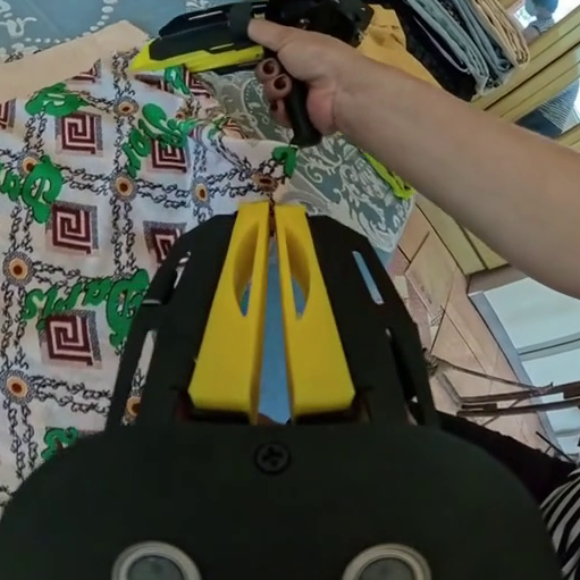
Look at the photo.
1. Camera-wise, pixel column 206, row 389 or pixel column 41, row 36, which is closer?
pixel column 206, row 389
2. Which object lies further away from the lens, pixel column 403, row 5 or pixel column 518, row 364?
pixel column 518, row 364
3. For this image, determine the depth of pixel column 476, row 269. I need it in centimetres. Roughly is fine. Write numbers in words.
one hundred ninety-two centimetres
